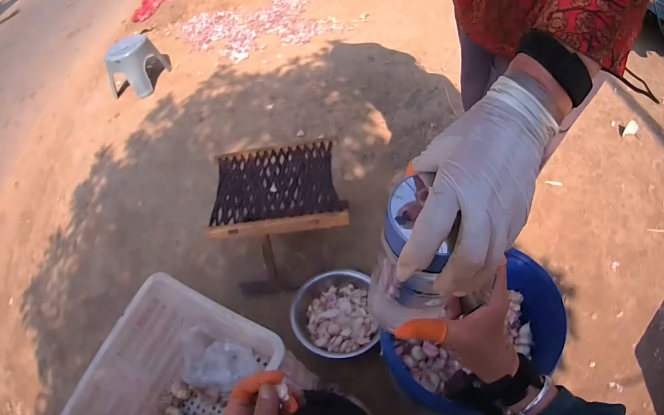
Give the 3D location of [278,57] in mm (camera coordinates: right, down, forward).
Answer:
(-290, -777, 1896)

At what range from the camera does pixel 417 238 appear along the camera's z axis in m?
0.23

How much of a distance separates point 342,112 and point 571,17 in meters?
1.36

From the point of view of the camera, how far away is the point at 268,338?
648 mm

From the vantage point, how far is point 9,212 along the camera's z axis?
1.60m

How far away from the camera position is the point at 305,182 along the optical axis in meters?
0.92

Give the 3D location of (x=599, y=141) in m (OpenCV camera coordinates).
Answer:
(1.071, -0.237, 1.260)

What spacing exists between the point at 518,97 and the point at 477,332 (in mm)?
198

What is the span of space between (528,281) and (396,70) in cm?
135.3

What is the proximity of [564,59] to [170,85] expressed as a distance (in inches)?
82.39

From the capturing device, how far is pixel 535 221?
1121 mm

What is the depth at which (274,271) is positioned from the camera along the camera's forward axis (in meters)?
1.05

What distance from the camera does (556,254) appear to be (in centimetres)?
101.1

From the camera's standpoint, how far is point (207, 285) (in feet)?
3.68

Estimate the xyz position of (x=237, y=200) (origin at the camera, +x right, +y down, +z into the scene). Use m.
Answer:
(-0.227, -0.015, 0.908)

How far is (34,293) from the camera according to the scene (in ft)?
4.11
